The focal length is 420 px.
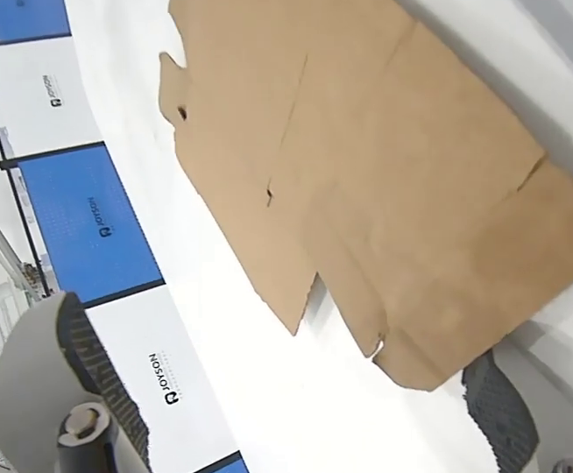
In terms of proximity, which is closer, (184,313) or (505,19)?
(505,19)

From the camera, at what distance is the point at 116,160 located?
2.347 ft

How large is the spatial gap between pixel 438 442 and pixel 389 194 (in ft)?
0.300

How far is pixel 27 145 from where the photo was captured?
361.4 centimetres

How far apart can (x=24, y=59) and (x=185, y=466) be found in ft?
12.465

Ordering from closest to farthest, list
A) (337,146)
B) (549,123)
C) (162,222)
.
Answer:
(549,123), (337,146), (162,222)

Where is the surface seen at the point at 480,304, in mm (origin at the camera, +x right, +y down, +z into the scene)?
(49, 17, 101)

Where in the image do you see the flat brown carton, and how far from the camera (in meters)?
(379, 144), 0.121 meters

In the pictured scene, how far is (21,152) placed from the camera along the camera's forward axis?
3570mm

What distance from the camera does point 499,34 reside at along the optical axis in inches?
3.60

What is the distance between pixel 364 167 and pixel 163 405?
119.21 inches

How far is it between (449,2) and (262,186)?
107 mm

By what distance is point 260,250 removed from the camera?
8.53 inches

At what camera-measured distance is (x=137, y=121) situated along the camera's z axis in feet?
1.512

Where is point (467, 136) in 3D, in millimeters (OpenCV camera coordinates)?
(41, -23, 97)

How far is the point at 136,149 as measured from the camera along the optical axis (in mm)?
523

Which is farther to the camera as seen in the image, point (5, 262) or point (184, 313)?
point (5, 262)

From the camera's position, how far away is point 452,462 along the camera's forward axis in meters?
0.135
